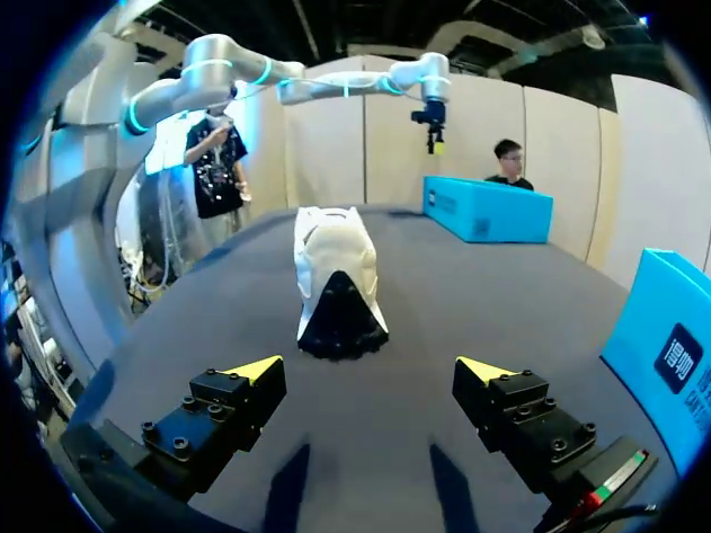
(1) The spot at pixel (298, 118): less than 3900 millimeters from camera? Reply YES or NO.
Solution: YES.
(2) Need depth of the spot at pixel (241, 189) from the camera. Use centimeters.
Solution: 140 centimeters.
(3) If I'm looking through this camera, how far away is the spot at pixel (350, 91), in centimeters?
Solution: Somewhere near 66 centimeters.
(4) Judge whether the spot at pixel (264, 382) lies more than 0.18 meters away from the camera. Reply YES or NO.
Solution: NO.
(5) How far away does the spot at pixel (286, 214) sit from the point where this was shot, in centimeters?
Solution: About 90 centimeters from the camera.
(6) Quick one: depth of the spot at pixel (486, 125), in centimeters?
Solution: About 152 centimeters.
